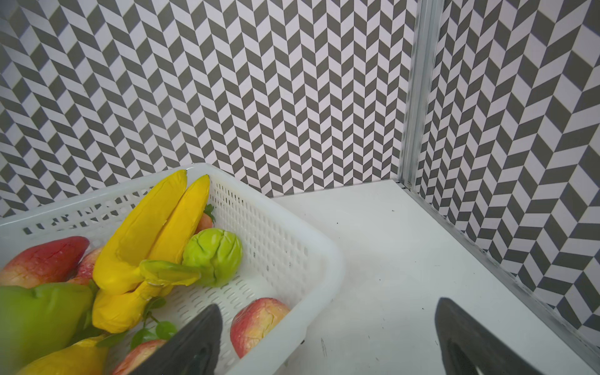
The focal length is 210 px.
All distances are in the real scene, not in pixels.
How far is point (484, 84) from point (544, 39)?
78 millimetres

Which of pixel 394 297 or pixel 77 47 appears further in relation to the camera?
pixel 77 47

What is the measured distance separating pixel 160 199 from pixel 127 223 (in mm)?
38

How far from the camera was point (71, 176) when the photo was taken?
0.41 meters

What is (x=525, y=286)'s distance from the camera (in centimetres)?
28.4

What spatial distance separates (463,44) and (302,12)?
0.27m

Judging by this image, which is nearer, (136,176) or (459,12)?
(459,12)

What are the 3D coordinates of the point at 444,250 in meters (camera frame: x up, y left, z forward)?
(-0.074, -0.182, 0.310)

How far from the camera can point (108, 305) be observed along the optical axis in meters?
0.18

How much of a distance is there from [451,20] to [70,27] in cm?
60.0

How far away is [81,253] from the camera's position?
25.2 centimetres

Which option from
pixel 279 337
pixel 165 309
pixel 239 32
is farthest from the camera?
pixel 239 32

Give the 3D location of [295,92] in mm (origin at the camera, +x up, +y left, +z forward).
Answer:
(190, 49, 407)

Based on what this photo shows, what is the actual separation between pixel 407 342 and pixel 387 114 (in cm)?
39.0

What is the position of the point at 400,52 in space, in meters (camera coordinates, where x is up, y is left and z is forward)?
(0.258, -0.151, 0.399)

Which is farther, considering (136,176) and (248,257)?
(136,176)

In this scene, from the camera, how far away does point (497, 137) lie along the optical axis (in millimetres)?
297

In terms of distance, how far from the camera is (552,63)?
0.733 ft

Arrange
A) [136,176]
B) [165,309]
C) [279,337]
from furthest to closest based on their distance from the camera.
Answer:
[136,176] > [165,309] > [279,337]

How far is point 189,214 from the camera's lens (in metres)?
0.27

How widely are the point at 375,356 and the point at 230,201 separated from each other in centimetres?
24.1

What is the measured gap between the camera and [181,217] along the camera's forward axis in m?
0.27

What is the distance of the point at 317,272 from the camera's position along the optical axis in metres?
0.19
